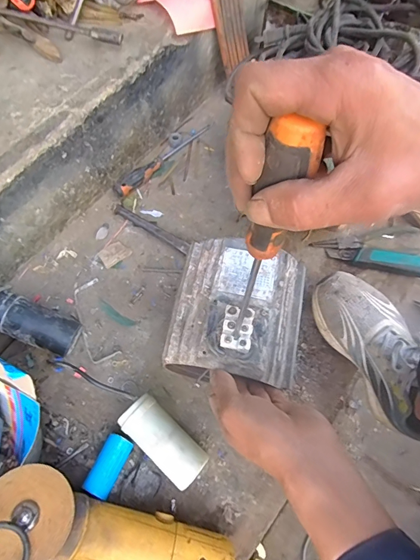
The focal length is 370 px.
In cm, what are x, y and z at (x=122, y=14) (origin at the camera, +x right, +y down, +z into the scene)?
(-15.0, -45.2, 60.7)

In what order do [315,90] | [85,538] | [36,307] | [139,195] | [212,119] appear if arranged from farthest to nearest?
1. [212,119]
2. [139,195]
3. [36,307]
4. [85,538]
5. [315,90]

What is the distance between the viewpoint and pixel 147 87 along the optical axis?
610 mm

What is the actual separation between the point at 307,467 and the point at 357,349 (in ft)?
0.937

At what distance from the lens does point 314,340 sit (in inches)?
23.51

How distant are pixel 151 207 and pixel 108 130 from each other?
0.150 m

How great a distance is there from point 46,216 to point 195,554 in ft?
1.653

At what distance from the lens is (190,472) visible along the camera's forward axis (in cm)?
45.9

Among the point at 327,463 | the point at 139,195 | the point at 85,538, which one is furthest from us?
the point at 139,195

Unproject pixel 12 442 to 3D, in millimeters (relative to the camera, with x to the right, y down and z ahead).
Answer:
(-256, 210, 468)

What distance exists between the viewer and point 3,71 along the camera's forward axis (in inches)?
21.86

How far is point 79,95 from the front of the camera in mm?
539

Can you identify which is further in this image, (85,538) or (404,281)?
(404,281)

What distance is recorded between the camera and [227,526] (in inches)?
19.62

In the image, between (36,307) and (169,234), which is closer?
(36,307)

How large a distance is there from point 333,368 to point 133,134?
1.694 ft

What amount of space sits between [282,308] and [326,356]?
19.8cm

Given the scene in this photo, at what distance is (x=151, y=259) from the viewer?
623mm

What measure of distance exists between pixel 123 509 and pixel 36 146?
1.588 ft

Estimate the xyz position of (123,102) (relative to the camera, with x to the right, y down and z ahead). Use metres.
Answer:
(-0.140, -0.288, 0.582)

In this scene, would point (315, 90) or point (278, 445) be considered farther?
point (278, 445)

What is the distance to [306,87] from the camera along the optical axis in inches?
6.38

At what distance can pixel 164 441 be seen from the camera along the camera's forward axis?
469mm
